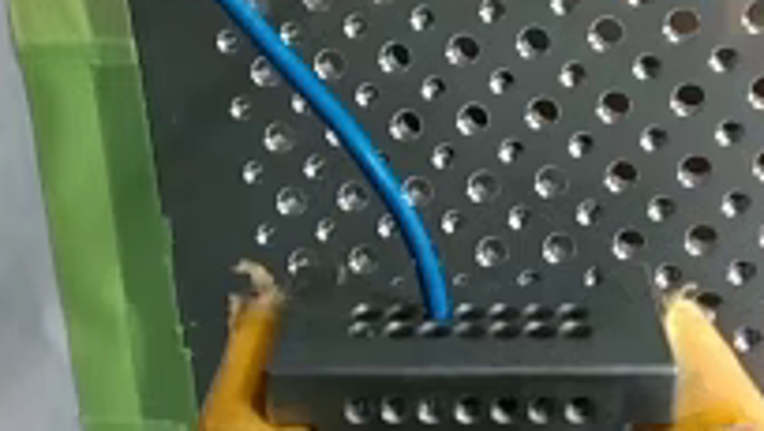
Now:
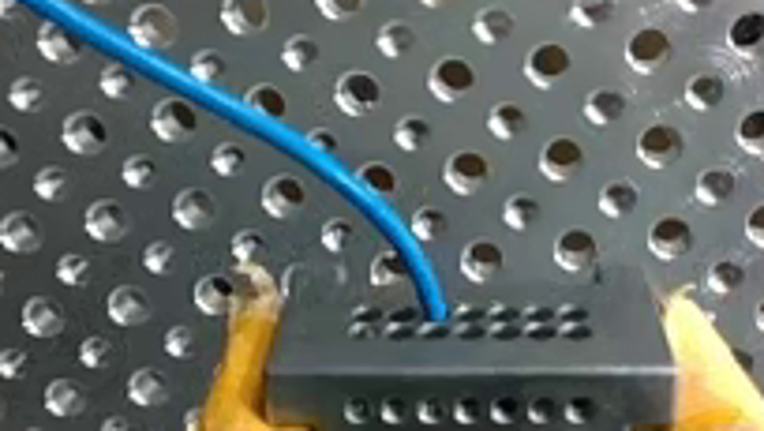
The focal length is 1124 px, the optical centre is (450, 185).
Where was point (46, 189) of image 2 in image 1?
[574, 148]
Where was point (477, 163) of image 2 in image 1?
out of view
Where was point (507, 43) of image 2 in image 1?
out of view
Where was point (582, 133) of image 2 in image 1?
out of view
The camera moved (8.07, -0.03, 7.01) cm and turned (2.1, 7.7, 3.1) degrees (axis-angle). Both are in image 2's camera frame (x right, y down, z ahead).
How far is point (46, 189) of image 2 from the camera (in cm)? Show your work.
In image 1: (574, 148)
Lens distortion: small
Without the rotation = (574, 148) rotated by (-2.1, -7.7, -3.1) degrees = (421, 187)
Parallax in x = 421 - 46 = 375 px
Pixels from centre = 421 - 450 = -29 px
Depth = (focal length * move right - pixels from centre * move ahead) / parallax = (1124 * 8.07 - (-29) * 7.01) / 375 = (9070.68 - (-203.29)) / 375 = 9273.97 / 375 = 24.7 cm
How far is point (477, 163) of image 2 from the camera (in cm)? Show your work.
In image 1: out of view, so can't triangulate
Depth ~ 24.1 cm
